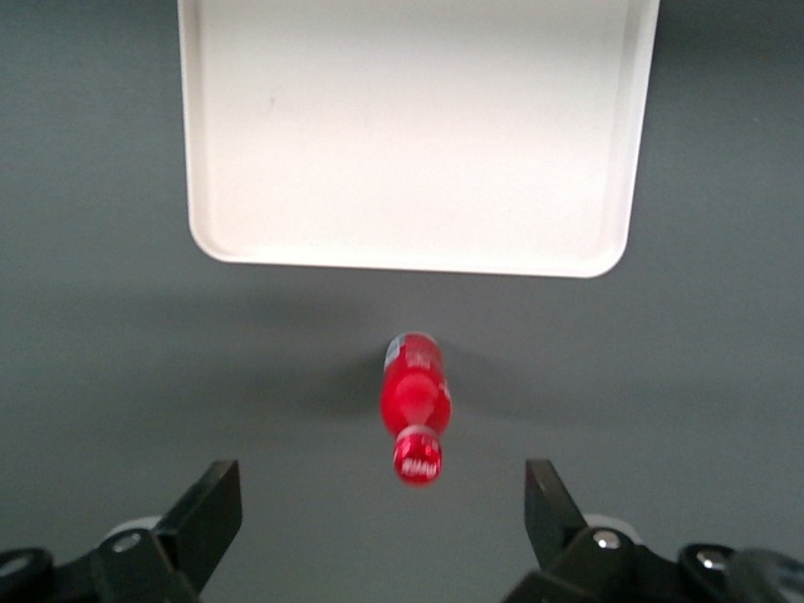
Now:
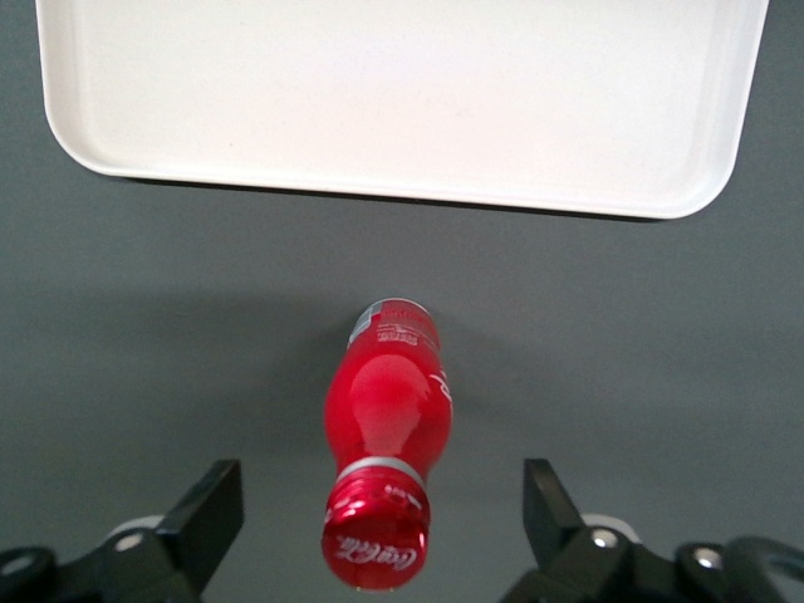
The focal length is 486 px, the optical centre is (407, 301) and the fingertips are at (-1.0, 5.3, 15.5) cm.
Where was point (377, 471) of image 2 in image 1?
[416, 432]
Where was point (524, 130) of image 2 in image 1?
[492, 223]
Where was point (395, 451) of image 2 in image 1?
[423, 422]
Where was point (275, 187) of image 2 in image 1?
[333, 266]
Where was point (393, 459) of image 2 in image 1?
[423, 425]
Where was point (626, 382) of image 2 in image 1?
[570, 383]
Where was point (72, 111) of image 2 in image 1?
[204, 222]
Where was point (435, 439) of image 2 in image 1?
[443, 417]
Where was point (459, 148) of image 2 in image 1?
[451, 237]
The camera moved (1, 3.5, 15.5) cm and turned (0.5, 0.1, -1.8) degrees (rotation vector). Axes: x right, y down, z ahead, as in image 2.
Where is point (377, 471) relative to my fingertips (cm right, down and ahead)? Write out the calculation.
Same point in image 1: (416, 432)
Lens distortion: small
Without the rotation = (416, 432) rotated by (-0.5, -0.1, 1.8) degrees = (411, 437)
Disparity in x = 411 - 377 = 34 px
Pixels from centre = 411 - 407 = 4 px
Depth = (focal length · move right - pixels from centre · move ahead) / disparity = (486 · 1 - 4 · 15.5) / 34 = (486 - 62) / 34 = 424 / 34 = 12.5 cm
Right of the camera = (x - centre x) · depth / focal length = (377 - 407) · 12.5 / 486 = -0.8 cm
Down from the camera = (y - centre y) · depth / focal length = (471 - 301) · 12.5 / 486 = 4.4 cm
Offset = (right, down, depth) - fingertips = (-0.8, 4.4, 12.5) - (-1.0, 5.3, 15.5) = (0.2, -0.9, -3.0) cm
Is that point where the fingertips would close? maybe
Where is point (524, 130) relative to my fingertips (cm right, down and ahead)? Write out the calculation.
Same point in image 1: (492, 223)
Lens distortion: small
Without the rotation = (492, 223) rotated by (-0.5, -0.1, 1.8) degrees = (493, 230)
Disparity in y = 230 - 130 = 100 px
Pixels from centre = 230 - 301 = -71 px
Depth = (focal length · move down - pixels from centre · move ahead) / disparity = (486 · 3.5 - (-71) · 15.5) / 100 = (1701 - (-1100.5)) / 100 = 2801.5 / 100 = 28.0 cm
Right of the camera ≈ 6.8 cm
Down from the camera ≈ -10.0 cm
Offset = (right, down, depth) - fingertips = (6.8, -10.0, 28.0) - (-1.0, 5.3, 15.5) = (7.8, -15.3, 12.5) cm
Is that point where the fingertips would close? no
